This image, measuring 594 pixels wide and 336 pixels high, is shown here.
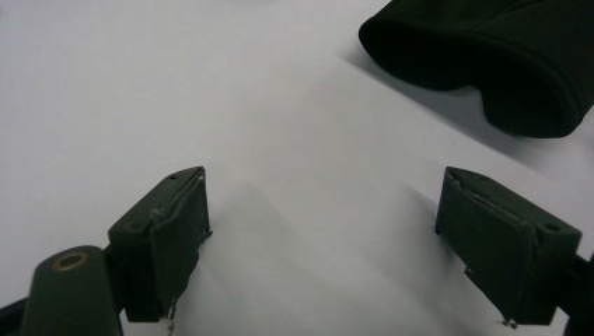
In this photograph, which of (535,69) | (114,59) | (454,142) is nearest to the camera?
(535,69)

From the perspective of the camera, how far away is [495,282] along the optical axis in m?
0.067

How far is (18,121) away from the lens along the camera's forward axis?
5.04 inches

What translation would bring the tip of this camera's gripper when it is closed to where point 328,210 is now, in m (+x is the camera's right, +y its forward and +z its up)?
(0.002, -0.006, -0.009)

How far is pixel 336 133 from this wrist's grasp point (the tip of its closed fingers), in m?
0.023

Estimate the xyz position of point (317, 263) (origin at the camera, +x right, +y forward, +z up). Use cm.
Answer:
(0.7, 9.9, -3.1)

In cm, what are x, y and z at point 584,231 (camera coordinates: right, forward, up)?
(9.7, 10.2, -2.2)

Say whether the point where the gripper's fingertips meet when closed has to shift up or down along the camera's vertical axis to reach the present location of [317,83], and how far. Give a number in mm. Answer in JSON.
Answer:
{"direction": "up", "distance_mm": 44}

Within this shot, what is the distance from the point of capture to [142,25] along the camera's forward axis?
0.156 metres

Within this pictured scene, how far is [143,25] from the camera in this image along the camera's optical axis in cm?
15.6

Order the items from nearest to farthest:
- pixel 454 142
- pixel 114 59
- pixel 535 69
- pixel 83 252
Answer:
1. pixel 83 252
2. pixel 535 69
3. pixel 454 142
4. pixel 114 59

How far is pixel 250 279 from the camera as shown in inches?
3.81

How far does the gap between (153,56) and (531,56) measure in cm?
15.2

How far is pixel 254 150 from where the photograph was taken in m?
0.118

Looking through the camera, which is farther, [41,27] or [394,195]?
[41,27]

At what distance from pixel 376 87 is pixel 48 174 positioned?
0.136 meters

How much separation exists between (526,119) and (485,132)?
0.049 feet

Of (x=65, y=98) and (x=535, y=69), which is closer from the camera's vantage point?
(x=535, y=69)

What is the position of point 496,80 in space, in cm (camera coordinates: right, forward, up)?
(8.4, 12.8, 3.7)

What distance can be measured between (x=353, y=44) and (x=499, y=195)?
0.102m

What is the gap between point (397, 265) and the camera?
98mm

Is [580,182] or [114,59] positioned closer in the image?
[580,182]

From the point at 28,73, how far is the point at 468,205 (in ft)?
0.616

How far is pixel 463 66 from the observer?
132 millimetres

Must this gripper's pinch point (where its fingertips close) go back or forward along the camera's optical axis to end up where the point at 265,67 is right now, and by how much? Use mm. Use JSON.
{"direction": "forward", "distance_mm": 27}

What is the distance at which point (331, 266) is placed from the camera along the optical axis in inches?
3.87

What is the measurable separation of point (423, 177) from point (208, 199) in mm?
79
